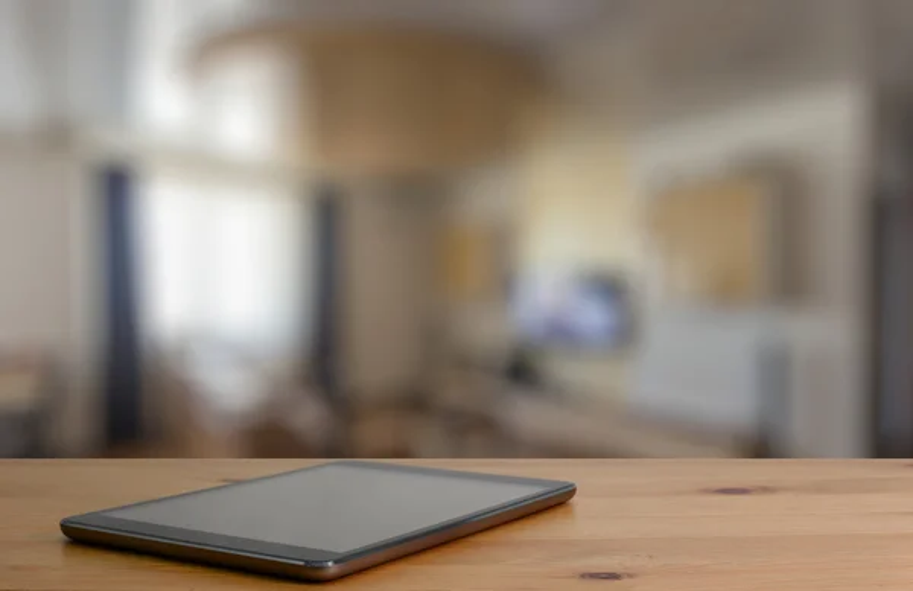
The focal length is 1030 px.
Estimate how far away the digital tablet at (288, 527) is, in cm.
38.8
